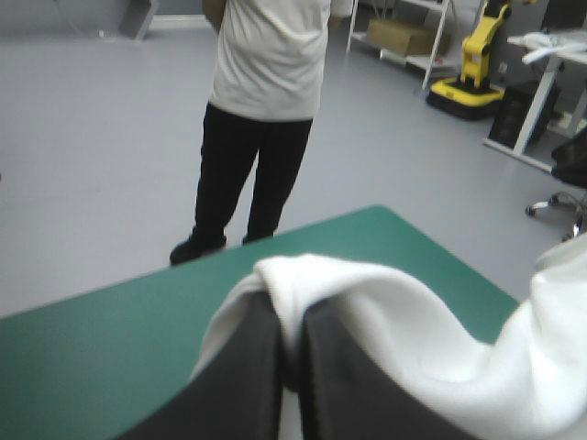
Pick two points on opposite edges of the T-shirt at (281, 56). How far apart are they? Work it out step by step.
Physical size: about 33.2 cm
Edge pixels: (219, 48), (324, 62)
Size in the image = sqrt((324 - 219)^2 + (62 - 48)^2) = 106 px
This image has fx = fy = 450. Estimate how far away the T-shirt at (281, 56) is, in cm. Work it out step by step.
Depth = focal length * physical size / size in the image = 450 * 33.2 / 106 = 140.9 cm
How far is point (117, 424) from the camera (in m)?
0.61
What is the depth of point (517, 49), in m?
3.60
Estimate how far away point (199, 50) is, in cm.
466.6
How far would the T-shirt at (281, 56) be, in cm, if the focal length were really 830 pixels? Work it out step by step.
Depth = focal length * physical size / size in the image = 830 * 33.2 / 106 = 260.0 cm
